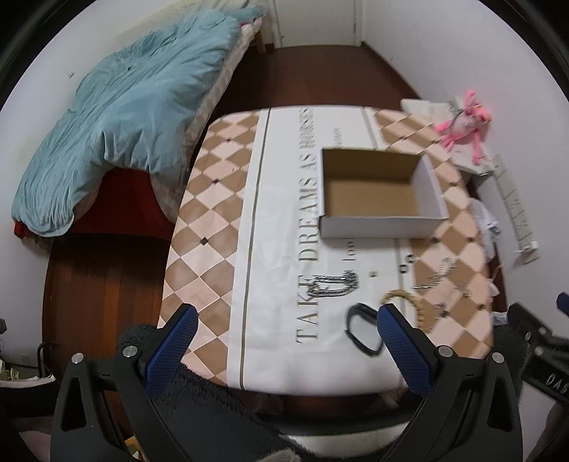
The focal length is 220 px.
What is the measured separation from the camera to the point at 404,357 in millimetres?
76

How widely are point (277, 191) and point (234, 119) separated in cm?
26.2

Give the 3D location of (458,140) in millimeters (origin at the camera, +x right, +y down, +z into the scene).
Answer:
(770, -449, 664)

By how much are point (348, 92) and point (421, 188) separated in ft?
4.176

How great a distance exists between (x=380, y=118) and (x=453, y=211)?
27.1 cm

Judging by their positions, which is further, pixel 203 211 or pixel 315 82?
pixel 315 82

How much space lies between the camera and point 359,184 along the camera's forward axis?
0.354 meters

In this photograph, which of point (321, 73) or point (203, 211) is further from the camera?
point (321, 73)

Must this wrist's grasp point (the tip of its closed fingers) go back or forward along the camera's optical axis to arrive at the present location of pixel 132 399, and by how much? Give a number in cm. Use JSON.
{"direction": "back", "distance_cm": 9.0}

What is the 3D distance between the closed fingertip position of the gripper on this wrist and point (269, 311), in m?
0.178

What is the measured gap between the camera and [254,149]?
415mm

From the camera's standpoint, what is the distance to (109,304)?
80.7cm

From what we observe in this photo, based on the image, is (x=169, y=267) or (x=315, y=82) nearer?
(x=169, y=267)

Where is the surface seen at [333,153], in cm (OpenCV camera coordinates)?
(7.4, -13.8, 31.7)

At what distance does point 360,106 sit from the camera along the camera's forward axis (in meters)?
1.099

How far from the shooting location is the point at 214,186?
39.0 centimetres

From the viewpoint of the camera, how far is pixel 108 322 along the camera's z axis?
0.773m

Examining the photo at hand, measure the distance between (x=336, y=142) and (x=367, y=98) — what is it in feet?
3.670

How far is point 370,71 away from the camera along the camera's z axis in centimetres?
128.7

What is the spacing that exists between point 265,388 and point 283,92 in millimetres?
1540

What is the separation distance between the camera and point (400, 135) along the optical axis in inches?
15.45

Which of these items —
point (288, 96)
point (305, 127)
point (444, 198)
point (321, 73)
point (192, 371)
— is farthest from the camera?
point (321, 73)

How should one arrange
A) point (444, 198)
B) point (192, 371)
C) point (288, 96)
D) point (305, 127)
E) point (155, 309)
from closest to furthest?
1. point (192, 371)
2. point (444, 198)
3. point (305, 127)
4. point (155, 309)
5. point (288, 96)

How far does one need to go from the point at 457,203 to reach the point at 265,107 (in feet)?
4.012

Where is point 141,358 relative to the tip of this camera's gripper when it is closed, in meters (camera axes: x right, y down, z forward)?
(-0.055, 0.010, -0.070)

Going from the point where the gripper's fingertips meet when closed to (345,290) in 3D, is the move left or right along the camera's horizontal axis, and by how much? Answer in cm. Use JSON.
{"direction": "right", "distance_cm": 8.4}

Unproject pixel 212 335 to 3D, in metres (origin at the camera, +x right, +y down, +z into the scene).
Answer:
(-0.109, 0.139, 0.290)
